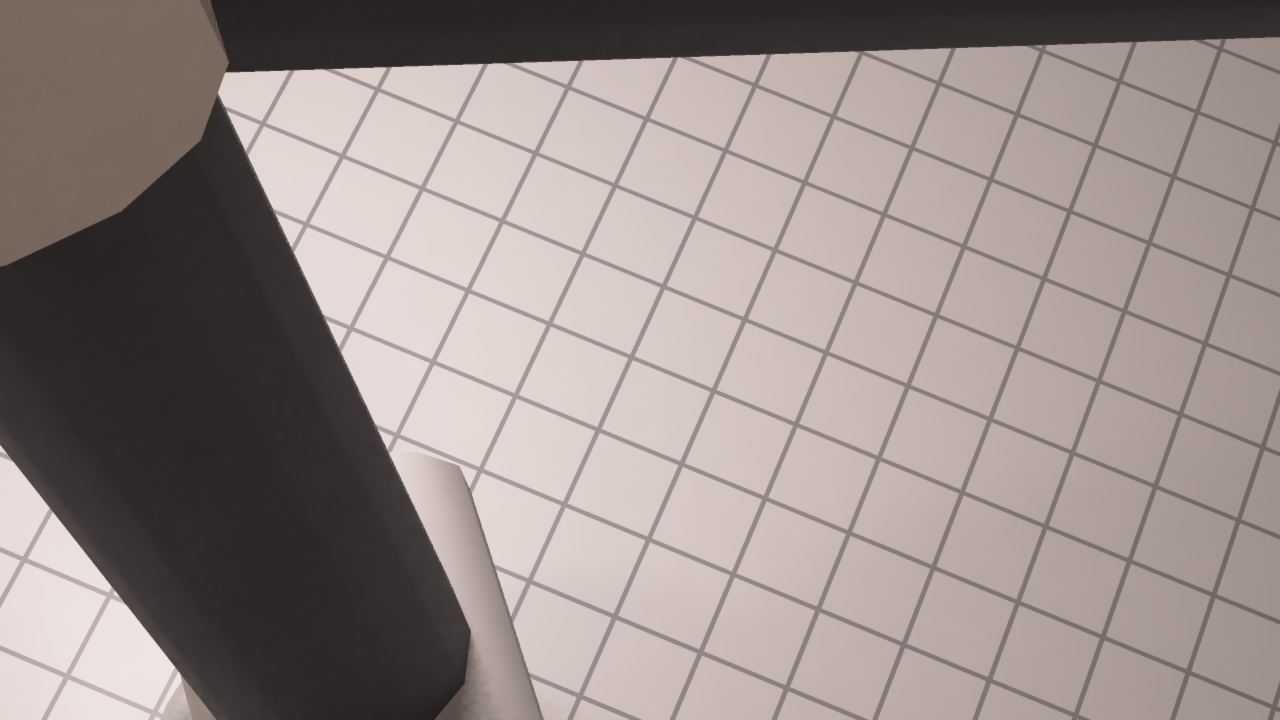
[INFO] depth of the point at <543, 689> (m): 1.108
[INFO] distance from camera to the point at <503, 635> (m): 0.956
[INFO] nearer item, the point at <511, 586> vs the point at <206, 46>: point at <206, 46>
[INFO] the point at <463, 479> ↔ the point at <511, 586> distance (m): 0.149
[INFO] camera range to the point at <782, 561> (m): 1.143
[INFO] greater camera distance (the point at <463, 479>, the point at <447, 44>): point at <463, 479>
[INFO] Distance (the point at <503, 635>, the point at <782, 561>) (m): 0.210
